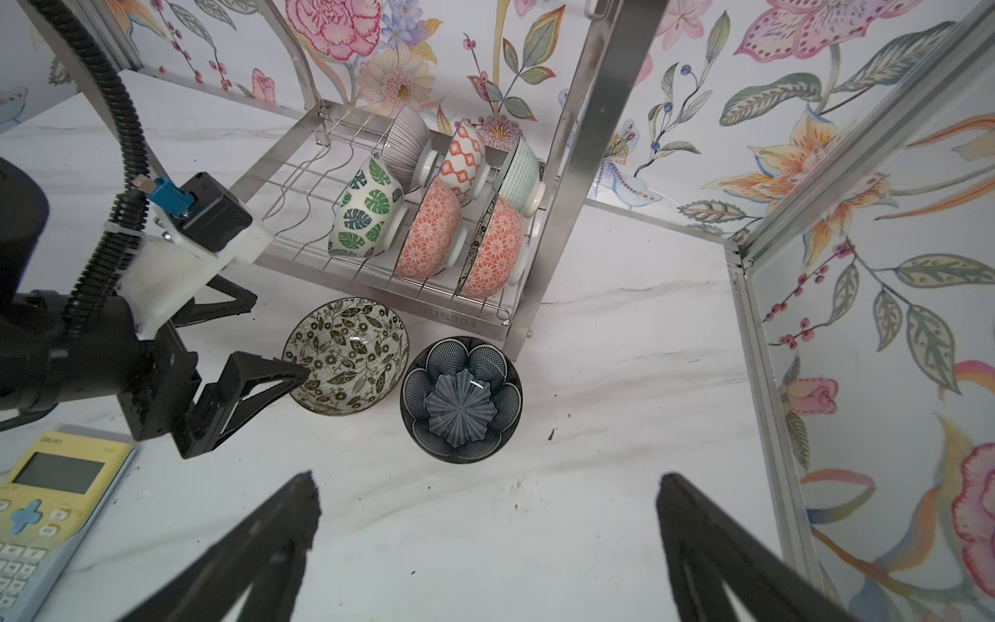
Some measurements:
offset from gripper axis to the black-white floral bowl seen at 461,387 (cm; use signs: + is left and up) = (2.1, -16.2)
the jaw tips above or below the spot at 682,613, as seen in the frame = above
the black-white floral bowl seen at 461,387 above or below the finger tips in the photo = above
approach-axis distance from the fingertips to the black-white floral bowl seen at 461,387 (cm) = 22.8
